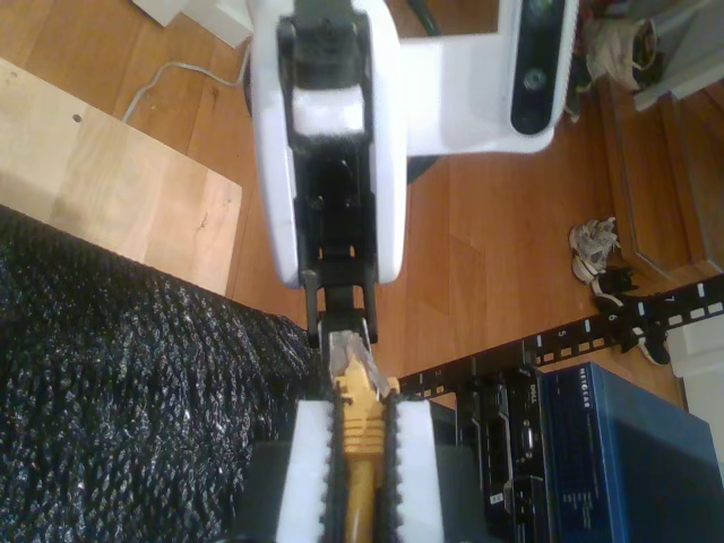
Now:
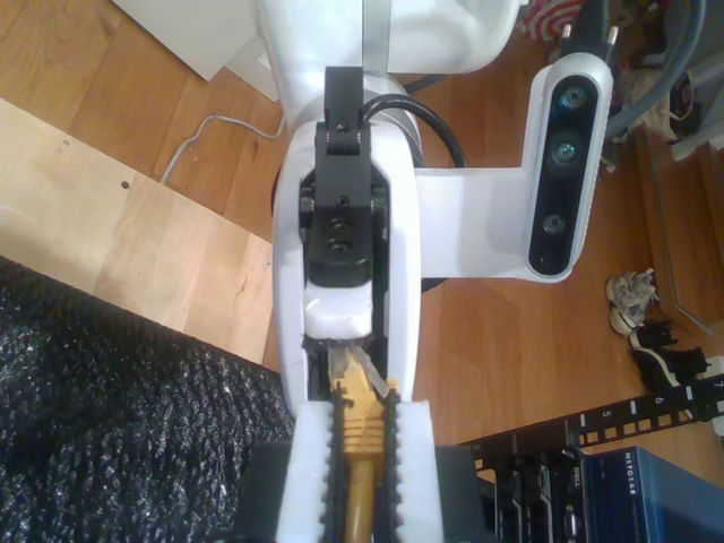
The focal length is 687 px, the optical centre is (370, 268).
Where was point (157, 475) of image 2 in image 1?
[119, 400]
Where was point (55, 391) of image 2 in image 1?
[11, 317]
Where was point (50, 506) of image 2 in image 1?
[9, 429]
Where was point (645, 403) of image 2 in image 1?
[599, 321]
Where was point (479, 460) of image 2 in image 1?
[440, 387]
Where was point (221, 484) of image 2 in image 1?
[184, 409]
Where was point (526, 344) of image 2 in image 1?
[491, 292]
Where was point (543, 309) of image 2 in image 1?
[508, 258]
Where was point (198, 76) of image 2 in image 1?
[154, 21]
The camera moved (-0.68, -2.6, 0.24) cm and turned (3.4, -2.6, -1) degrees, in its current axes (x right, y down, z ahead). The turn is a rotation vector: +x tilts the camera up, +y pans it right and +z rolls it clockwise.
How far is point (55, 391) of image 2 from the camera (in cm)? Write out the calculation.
Same point in image 1: (11, 317)
Lens distortion: small
Without the rotation = (11, 317) rotated by (-3.4, 2.6, 1) degrees = (47, 351)
Disparity in y = 351 - 391 = -40 px
Pixels from centre = 351 - 268 = 83 px
Depth = (focal length · move down - pixels from centre · move ahead) / disparity = (687 · (-2.6) - 83 · 0.24) / (-40) = (-1786.2 - 19.92) / (-40) = -1806.12 / (-40) = 45.2 cm
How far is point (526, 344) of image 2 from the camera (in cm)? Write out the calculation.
Same point in image 1: (491, 292)
Lens distortion: small
Without the rotation = (491, 292) rotated by (-3.4, 2.6, 1) degrees = (523, 336)
Disparity in y = 336 - 344 = -8 px, too small to triangulate
Depth by eye ≈ 242.7 cm
